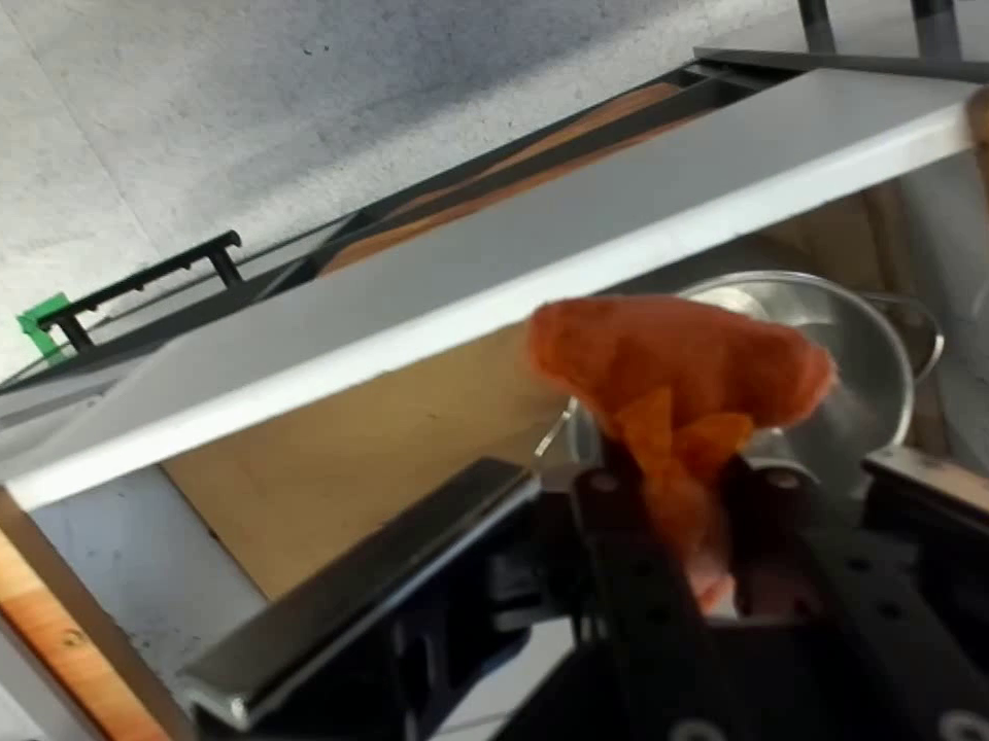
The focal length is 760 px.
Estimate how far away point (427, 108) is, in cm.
73.8
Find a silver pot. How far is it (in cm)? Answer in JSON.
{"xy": [857, 423], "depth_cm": 26.3}
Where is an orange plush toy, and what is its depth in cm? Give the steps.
Position in the image: (683, 372)
Opposite edges: (630, 454), (801, 335)
Apparent span = √((801 - 630)² + (454 - 335)²) = 208 px
Actual span ≈ 4.0 cm
Distance from the camera = focal length · actual span / apparent span = 760 · 4.0 / 208 = 14.6 cm
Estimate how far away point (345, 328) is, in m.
0.270
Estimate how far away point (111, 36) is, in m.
0.725
